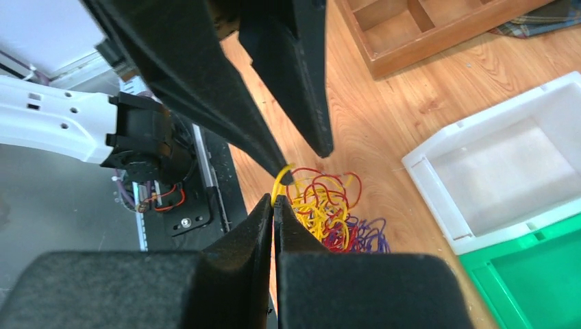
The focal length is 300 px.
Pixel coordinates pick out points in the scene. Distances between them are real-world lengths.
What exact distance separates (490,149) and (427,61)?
5.84 inches

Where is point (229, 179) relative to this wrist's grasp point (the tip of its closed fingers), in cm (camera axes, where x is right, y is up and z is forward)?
(-8.2, -0.6, 29.4)

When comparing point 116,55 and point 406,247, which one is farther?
point 406,247

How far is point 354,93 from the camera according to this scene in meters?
0.427

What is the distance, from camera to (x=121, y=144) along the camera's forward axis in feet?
0.990

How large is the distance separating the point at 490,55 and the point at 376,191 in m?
0.247

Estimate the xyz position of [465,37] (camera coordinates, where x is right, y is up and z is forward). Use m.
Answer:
(0.239, 0.168, 0.392)

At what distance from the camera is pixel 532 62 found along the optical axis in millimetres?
383

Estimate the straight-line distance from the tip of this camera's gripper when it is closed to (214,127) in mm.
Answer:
47

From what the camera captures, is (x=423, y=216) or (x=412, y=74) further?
(x=412, y=74)

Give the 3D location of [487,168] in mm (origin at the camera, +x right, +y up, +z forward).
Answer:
(242, -7, 354)

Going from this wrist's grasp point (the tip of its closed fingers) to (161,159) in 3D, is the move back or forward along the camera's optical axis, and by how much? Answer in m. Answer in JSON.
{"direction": "forward", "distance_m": 0.193}

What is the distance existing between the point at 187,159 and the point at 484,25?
1.433 feet

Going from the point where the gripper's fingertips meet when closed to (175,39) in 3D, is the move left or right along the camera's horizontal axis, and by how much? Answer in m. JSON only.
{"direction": "left", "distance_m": 0.023}

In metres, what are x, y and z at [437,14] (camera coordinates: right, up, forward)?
(0.214, 0.212, 0.417)

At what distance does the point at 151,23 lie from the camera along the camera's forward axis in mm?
68

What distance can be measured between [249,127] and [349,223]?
0.929ft

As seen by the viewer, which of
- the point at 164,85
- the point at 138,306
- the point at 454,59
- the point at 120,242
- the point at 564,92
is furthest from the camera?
the point at 120,242

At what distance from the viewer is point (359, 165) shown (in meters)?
0.393

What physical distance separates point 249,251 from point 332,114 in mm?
368

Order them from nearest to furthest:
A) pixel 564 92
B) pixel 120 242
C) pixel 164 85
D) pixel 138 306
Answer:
pixel 138 306 < pixel 164 85 < pixel 564 92 < pixel 120 242

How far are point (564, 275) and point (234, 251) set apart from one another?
391mm

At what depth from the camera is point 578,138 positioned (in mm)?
311

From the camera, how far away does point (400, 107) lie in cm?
40.5

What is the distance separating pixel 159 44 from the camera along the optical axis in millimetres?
73

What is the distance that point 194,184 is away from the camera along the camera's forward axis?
1.411ft
